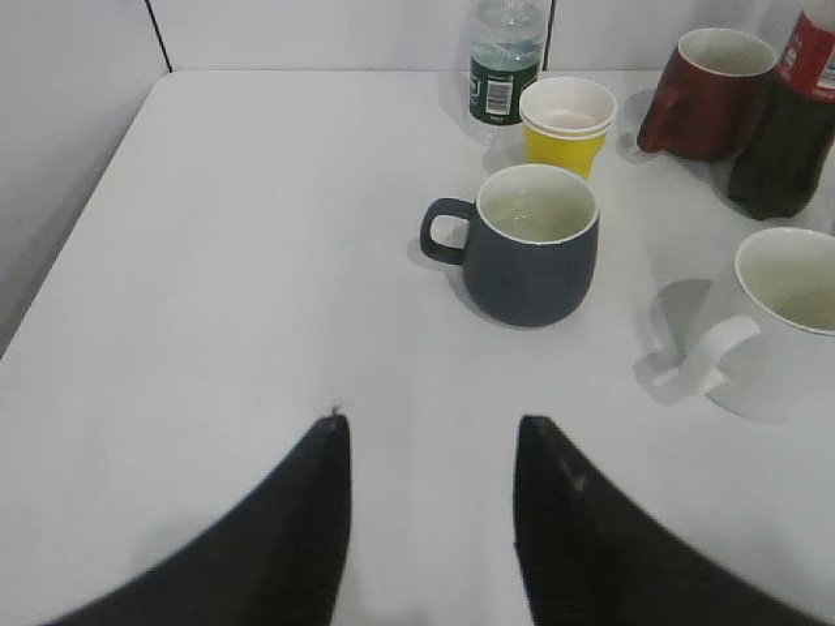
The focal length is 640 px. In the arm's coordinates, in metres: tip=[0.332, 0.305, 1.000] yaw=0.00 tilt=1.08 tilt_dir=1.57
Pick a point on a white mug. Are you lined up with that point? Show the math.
White mug: pixel (761, 333)
Spot straight below the gripper: below the image
Offset right in the image ~ 0.184 m
Offset up in the image ~ 0.164 m
Image right, in the arm's axes = (cos(yaw), sin(yaw)) = (cos(0.00), sin(0.00)) = (1.000, 0.000)
Image up, in the arm's axes = (-sin(yaw), cos(yaw)) = (0.000, 1.000)
Move = offset right * image right + offset up * image up = 0.184 * (1.000, 0.000) + 0.164 * (0.000, 1.000) = (0.184, 0.164) m
New position = tip + move = (0.332, 0.305) + (0.184, 0.164) = (0.516, 0.469) m
Length of the move = sqrt(0.184**2 + 0.164**2) = 0.246 m
Lined up (within 0.02 m)? 0.246 >= 0.02, so no
